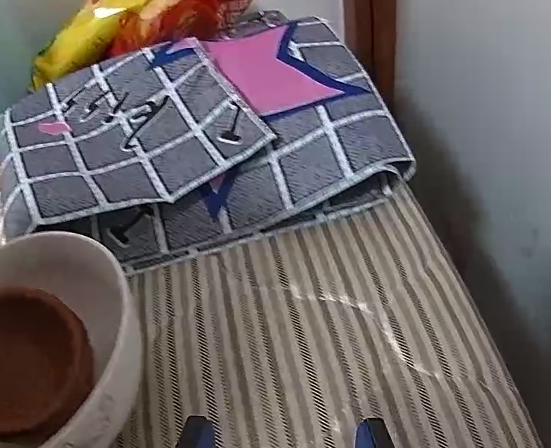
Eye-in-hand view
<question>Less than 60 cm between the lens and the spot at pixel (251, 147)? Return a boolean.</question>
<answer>True</answer>
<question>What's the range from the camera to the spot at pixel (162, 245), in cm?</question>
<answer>Around 26.7 cm</answer>
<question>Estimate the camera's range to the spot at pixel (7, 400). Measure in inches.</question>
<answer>Around 6.2 in</answer>
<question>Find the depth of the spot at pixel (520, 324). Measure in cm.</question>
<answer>Around 37.4 cm</answer>
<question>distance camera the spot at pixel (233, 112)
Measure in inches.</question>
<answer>Around 11.5 in</answer>
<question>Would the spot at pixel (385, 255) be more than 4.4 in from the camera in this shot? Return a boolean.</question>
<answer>True</answer>
